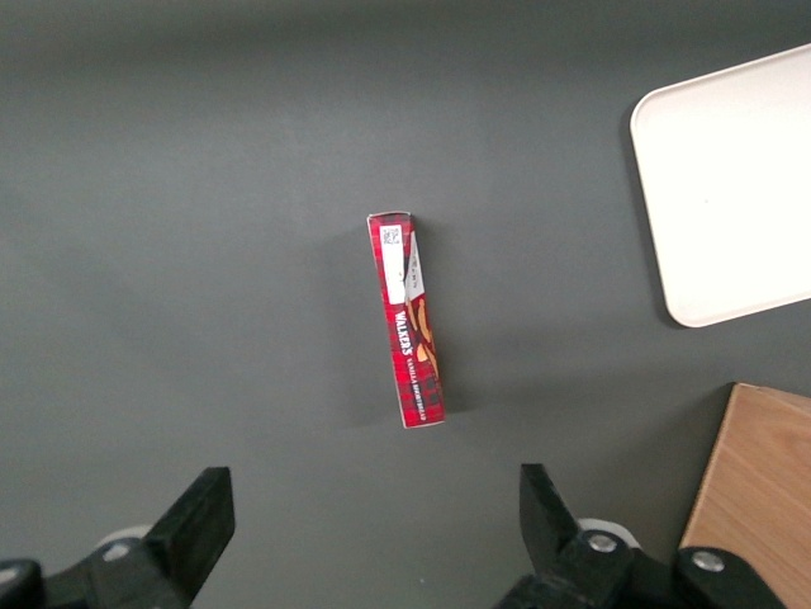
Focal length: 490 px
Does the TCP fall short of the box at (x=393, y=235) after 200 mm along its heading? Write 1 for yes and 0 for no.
1
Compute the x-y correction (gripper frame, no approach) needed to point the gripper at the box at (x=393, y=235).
left by 1 mm, then up by 73 mm
